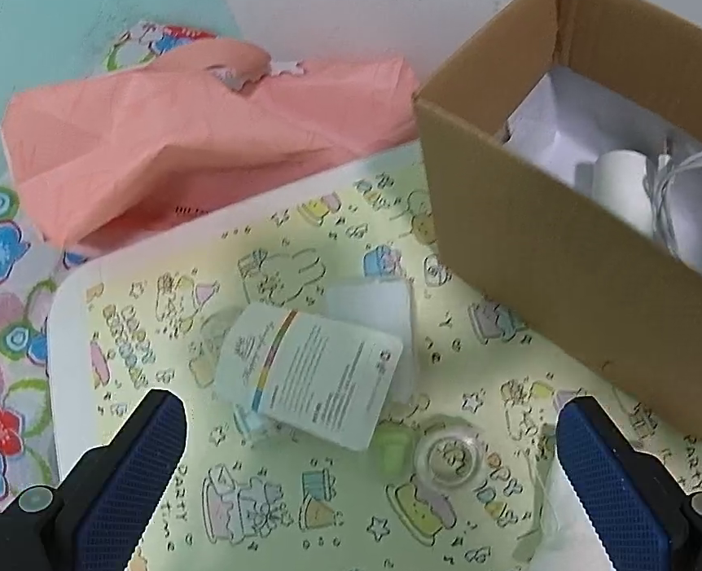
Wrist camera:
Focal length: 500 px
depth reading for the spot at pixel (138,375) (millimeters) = 346
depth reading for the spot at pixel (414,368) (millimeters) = 292
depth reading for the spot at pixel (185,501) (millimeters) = 309
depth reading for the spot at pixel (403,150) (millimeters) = 384
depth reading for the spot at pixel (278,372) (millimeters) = 300
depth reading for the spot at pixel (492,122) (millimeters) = 263
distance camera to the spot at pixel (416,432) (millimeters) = 302
